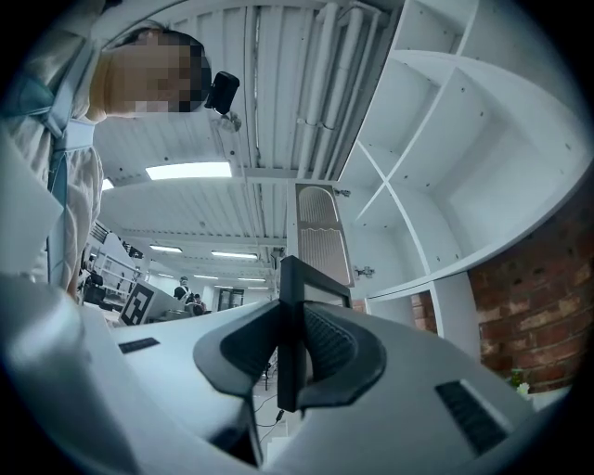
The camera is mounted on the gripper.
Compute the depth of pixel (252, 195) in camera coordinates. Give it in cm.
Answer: 216.5 cm
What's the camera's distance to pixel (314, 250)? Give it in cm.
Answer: 55.7 cm
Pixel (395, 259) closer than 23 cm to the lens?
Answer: No
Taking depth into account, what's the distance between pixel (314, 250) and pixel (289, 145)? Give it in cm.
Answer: 149.3 cm
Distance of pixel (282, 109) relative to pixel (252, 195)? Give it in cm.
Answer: 133.3 cm
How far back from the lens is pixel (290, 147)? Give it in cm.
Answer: 153.4 cm
